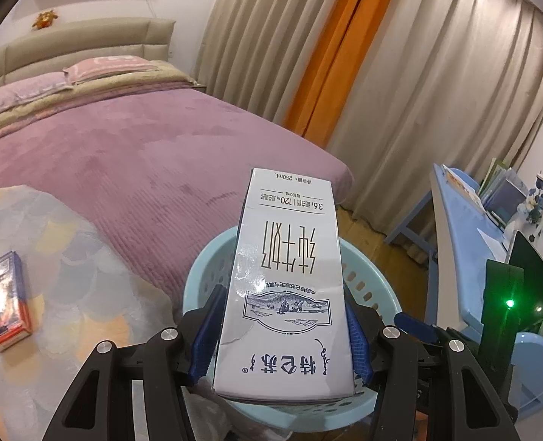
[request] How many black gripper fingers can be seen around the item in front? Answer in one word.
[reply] Two
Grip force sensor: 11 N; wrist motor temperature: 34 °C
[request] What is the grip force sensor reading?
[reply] The grip force sensor reads 11 N.
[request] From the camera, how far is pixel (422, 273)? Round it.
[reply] 154cm
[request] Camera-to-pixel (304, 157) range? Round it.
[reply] 102cm
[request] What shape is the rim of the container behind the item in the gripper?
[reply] Round, like a circle
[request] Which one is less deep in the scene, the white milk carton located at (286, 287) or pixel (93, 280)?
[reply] the white milk carton located at (286, 287)
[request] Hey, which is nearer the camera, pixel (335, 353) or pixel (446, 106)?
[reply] pixel (335, 353)
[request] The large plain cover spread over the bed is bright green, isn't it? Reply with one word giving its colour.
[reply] Pink
